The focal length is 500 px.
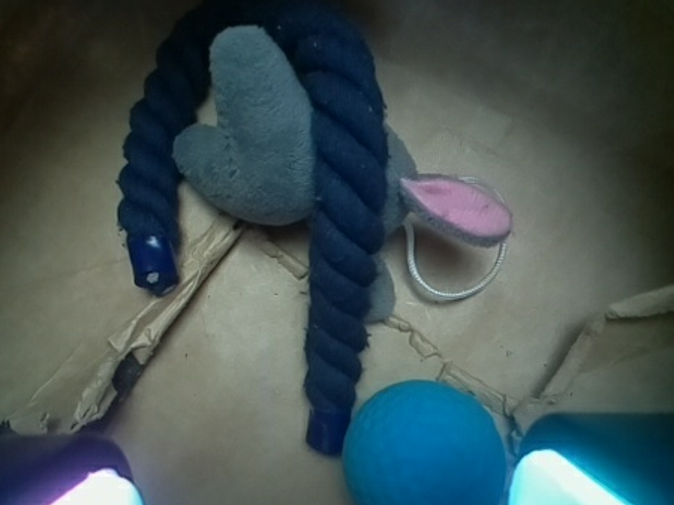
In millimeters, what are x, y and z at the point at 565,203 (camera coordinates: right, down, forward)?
(69, -15, 154)

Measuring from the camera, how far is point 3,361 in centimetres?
14.7

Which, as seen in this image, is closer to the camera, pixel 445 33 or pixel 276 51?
pixel 276 51

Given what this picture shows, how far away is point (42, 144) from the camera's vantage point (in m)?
0.16

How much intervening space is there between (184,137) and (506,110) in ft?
0.32

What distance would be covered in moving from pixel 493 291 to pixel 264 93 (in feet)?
0.29

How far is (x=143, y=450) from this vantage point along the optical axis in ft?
0.47

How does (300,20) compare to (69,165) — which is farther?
(69,165)

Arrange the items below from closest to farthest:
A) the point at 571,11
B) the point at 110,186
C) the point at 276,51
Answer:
the point at 276,51
the point at 571,11
the point at 110,186

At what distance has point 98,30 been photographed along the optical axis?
168 millimetres

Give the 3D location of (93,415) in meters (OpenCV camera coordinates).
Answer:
(-0.064, 0.043, 0.122)

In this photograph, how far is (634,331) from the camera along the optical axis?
13.6cm

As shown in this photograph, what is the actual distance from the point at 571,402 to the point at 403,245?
0.07m

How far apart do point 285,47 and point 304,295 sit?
70 mm

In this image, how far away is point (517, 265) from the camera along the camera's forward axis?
0.15 meters

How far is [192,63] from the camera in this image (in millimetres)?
148

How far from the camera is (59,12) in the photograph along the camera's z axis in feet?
0.54

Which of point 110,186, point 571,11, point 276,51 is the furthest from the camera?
point 110,186

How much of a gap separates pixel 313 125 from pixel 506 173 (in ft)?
0.23

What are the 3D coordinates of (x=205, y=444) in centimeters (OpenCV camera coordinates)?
(-4.0, 5.8, 14.4)

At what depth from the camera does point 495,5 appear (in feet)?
0.47

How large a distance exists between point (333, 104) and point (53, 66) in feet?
0.39
